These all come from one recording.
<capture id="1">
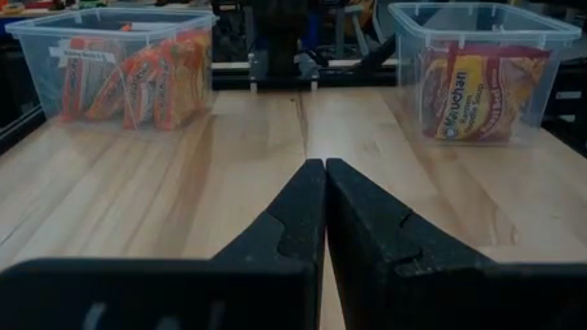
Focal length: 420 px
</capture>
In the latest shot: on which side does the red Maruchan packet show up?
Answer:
Right.
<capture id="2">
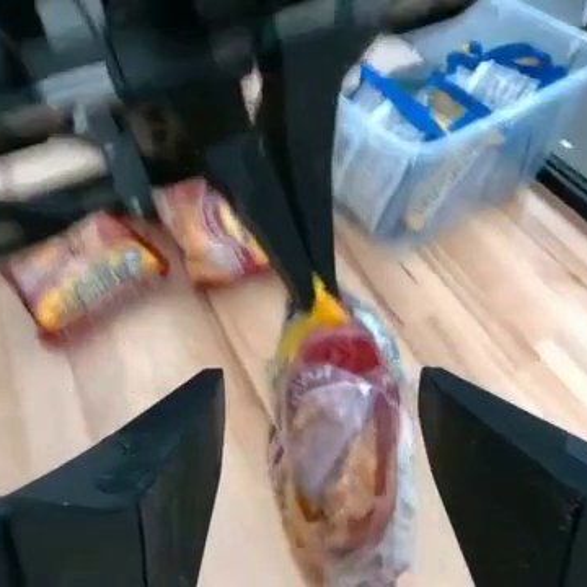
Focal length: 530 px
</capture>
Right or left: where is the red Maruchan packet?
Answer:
Left.
